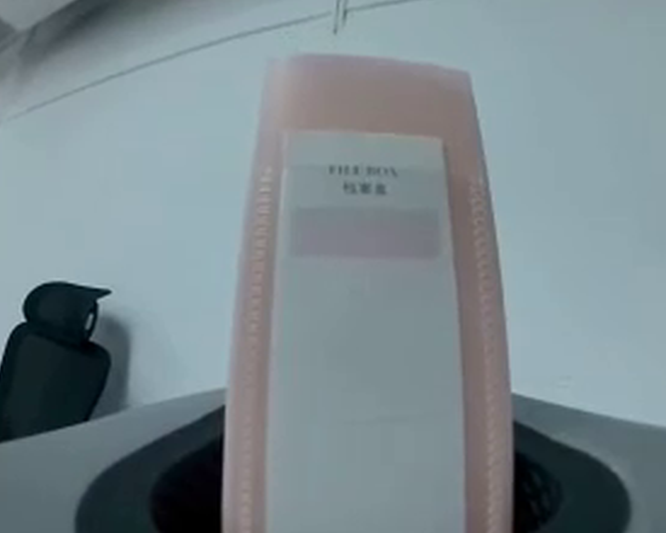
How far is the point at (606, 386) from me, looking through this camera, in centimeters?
60.3 cm
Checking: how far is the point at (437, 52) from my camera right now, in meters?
0.890 m
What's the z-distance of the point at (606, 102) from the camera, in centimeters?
68.9 cm
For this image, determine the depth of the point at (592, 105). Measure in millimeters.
702 mm
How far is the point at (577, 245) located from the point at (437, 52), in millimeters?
646 mm
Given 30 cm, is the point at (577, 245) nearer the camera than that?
nope
